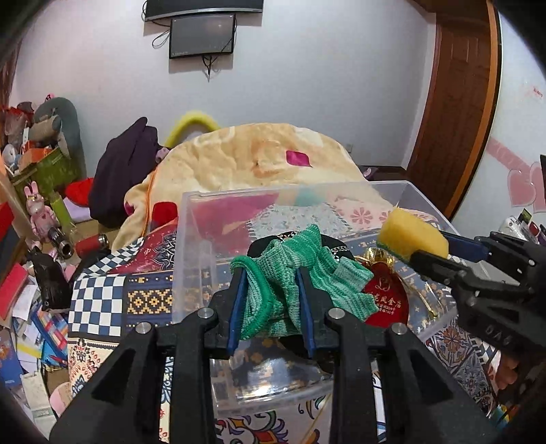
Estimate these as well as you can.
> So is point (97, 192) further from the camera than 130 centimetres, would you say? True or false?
False.
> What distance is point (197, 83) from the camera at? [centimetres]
Around 108.3 centimetres.
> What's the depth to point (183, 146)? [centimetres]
Estimated at 67.1 centimetres.
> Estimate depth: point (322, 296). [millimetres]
92 millimetres.
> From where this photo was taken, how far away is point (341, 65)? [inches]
Depth: 47.8 inches.
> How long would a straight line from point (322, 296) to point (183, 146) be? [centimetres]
It's about 74.0 centimetres.
